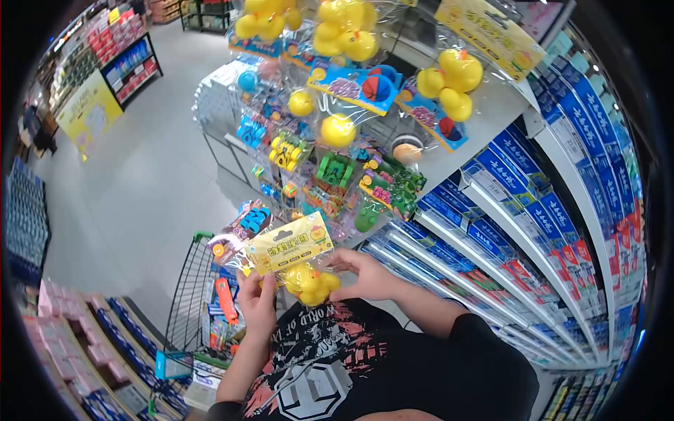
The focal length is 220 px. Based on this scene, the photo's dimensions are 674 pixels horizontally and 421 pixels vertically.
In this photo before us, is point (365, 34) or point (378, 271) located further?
point (378, 271)

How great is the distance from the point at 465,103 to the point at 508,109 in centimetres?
11.8

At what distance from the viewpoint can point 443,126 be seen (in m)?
0.29

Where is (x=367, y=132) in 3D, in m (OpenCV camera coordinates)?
(0.067, -0.169, 0.438)

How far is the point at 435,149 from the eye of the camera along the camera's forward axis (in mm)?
383

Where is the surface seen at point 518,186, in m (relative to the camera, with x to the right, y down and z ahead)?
(0.400, -0.057, 0.346)

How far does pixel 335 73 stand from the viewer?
267 millimetres

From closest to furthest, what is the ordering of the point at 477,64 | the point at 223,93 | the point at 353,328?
the point at 477,64
the point at 353,328
the point at 223,93

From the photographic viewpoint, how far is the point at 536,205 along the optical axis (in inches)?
13.49

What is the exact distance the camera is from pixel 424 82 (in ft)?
0.77

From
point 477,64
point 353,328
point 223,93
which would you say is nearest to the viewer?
point 477,64

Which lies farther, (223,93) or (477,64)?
(223,93)

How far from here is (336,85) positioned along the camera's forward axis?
0.28 metres

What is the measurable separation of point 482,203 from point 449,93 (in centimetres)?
32.9

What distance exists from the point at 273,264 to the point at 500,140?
498 mm

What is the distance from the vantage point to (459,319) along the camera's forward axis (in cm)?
32.7

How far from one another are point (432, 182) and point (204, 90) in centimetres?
98.7

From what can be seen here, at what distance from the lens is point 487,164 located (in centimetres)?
36.2

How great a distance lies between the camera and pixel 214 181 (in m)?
1.57

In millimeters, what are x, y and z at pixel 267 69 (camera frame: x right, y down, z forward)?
(-148, -307, 372)

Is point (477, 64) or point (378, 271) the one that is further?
point (378, 271)

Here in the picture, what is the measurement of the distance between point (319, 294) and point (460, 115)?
35.3 centimetres

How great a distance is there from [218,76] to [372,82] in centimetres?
71.6
